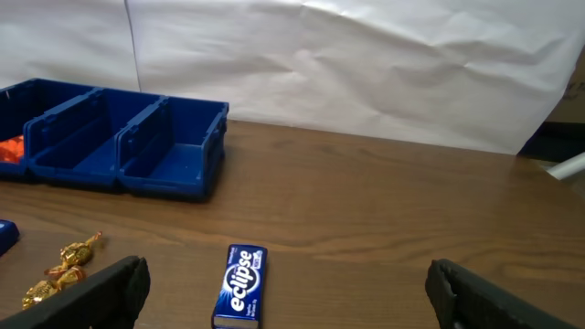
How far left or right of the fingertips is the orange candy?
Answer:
Left 34.8 centimetres.
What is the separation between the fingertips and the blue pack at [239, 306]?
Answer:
17.0 centimetres.
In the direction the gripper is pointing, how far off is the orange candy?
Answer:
25.6 centimetres.
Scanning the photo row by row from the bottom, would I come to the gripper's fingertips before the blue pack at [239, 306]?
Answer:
No.
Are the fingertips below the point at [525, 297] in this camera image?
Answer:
No.
